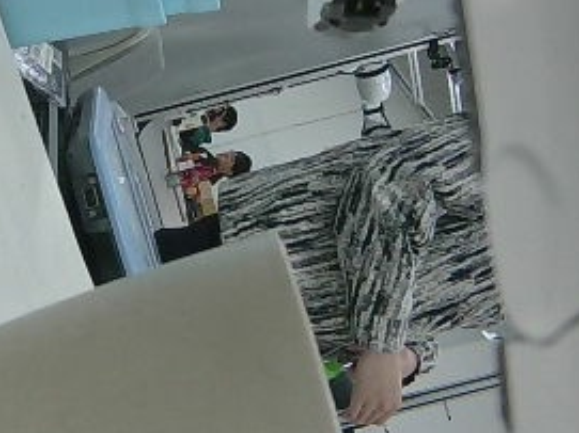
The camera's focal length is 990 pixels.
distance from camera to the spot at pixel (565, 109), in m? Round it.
0.08 meters.

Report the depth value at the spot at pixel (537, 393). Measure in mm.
I'd estimate 99 millimeters.

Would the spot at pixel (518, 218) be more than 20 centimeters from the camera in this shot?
no

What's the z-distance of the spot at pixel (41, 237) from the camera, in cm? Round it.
That's 47 centimeters.

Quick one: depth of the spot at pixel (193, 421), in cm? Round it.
Roughly 19 centimeters.

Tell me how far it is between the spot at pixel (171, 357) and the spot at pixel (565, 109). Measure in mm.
Best guess: 126 millimeters.

